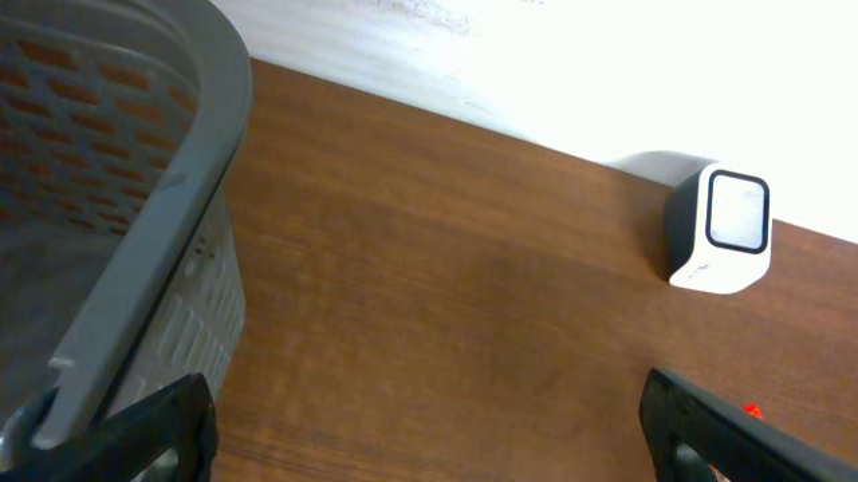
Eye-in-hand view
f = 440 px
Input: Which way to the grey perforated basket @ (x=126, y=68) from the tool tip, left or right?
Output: Left.
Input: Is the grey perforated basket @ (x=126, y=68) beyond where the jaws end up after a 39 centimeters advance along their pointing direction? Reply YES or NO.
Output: NO.
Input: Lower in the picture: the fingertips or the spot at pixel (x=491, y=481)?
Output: The spot at pixel (x=491, y=481).
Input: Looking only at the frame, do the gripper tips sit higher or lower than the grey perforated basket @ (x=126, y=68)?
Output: Lower.
